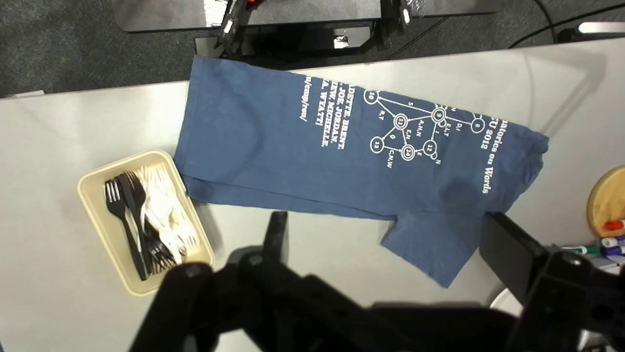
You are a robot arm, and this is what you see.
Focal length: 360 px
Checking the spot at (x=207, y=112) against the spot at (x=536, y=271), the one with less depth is the spot at (x=536, y=271).
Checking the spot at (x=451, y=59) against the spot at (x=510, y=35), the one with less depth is the spot at (x=451, y=59).
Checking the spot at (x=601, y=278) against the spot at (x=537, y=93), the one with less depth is the spot at (x=601, y=278).
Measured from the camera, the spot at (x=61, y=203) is 59.6cm away.
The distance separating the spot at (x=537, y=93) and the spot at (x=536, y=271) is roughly 67.9cm.
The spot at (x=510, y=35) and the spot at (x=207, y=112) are 135.1cm apart.
